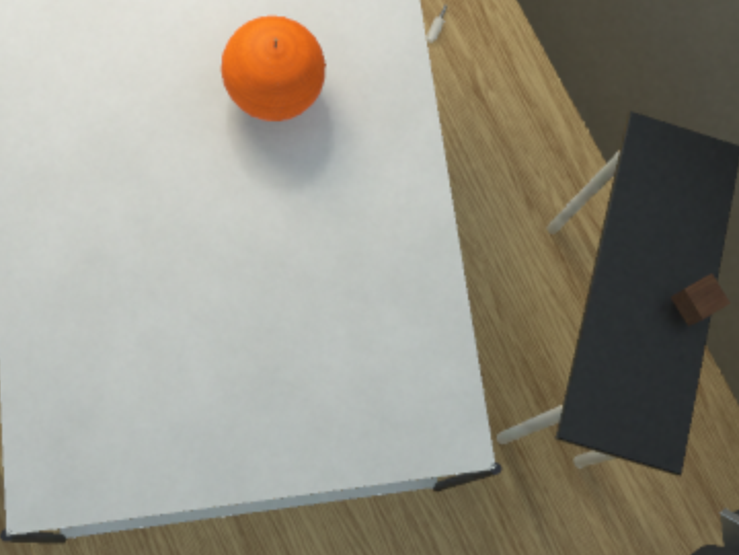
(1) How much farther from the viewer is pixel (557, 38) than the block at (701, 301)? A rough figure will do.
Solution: 570 mm
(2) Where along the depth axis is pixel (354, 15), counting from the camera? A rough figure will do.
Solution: 787 mm
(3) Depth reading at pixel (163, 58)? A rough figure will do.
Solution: 760 mm
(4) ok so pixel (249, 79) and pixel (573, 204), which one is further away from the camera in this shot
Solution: pixel (573, 204)
